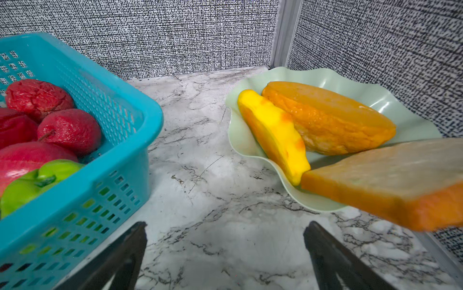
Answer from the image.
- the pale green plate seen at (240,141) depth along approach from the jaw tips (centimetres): 10
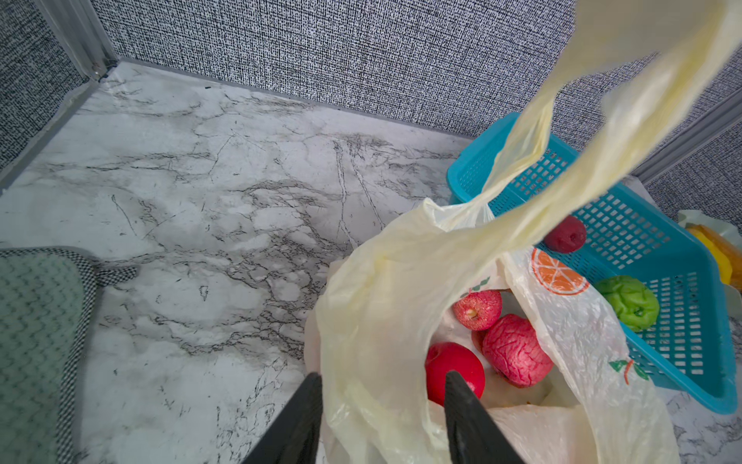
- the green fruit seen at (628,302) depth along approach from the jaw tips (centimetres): 22
